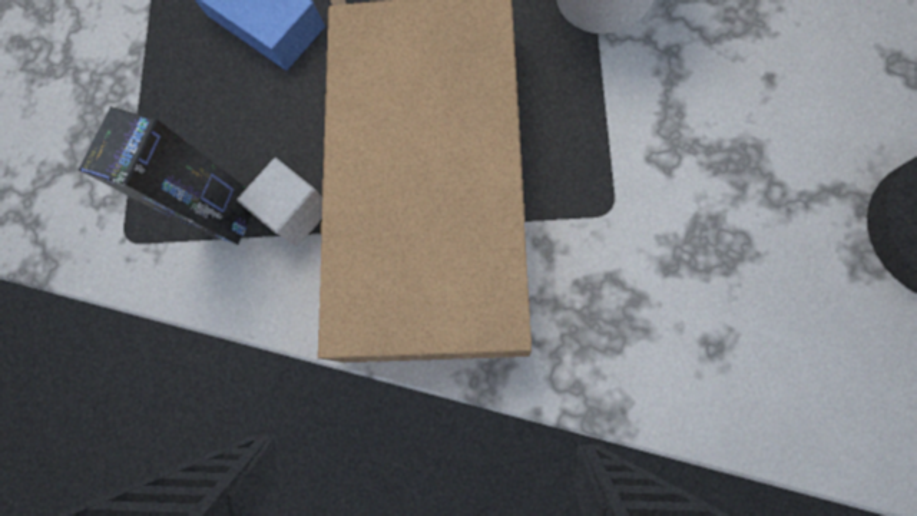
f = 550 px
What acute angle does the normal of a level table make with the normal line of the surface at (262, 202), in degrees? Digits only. 0
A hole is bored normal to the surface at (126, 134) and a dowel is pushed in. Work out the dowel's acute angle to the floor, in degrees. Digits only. 90
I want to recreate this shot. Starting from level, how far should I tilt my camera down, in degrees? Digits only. 75
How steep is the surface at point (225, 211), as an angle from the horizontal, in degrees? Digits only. 90
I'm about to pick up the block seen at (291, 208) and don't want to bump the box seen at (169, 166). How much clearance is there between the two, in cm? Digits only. 0.6
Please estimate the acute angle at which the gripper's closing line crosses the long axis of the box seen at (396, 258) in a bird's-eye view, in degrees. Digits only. 87
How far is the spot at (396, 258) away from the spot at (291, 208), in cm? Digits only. 7.5
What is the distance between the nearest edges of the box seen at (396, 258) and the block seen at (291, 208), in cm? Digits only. 1.0
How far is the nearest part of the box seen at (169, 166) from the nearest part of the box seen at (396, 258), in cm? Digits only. 5.9
